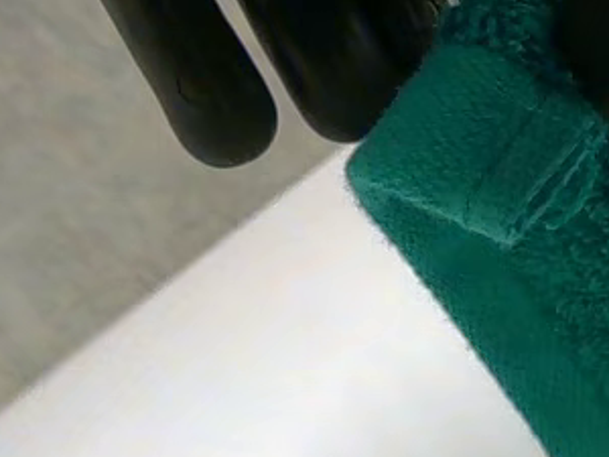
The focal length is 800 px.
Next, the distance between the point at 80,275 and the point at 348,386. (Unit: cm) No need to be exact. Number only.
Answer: 36
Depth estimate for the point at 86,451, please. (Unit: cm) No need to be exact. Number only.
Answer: 58
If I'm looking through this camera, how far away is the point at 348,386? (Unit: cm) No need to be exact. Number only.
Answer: 44
